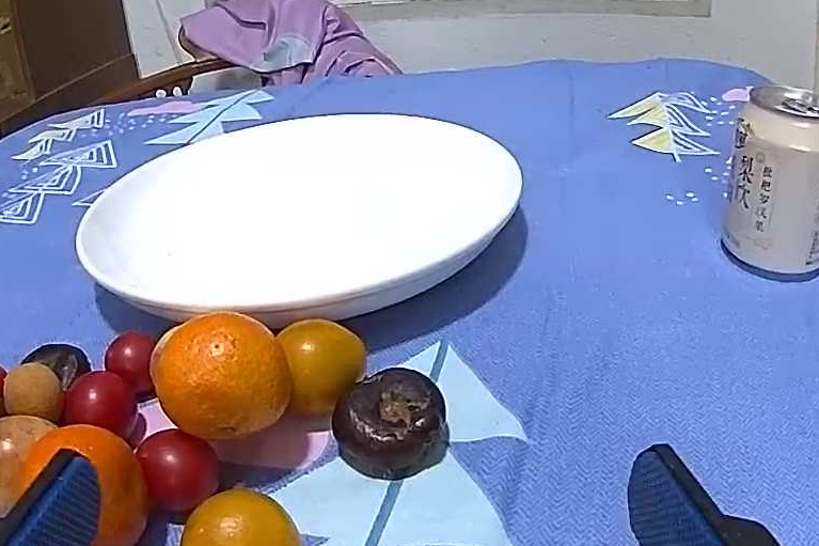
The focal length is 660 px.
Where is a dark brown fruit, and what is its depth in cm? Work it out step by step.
Position in the image: (389, 419)
Edge pixels: (340, 446), (444, 404)
Apparent size = √((444 − 340)² + (446 − 404)²) = 112 px
Actual size ≈ 4.0 cm
Depth = focal length × actual size / apparent size = 660 × 4.0 / 112 = 23.6 cm
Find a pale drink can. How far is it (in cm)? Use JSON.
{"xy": [791, 144], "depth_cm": 26.8}
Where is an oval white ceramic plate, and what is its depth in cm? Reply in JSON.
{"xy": [335, 217], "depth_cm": 40.2}
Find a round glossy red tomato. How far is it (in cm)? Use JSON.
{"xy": [180, 467], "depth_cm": 21.3}
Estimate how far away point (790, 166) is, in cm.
27.1
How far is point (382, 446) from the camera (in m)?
0.224
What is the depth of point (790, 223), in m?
0.285
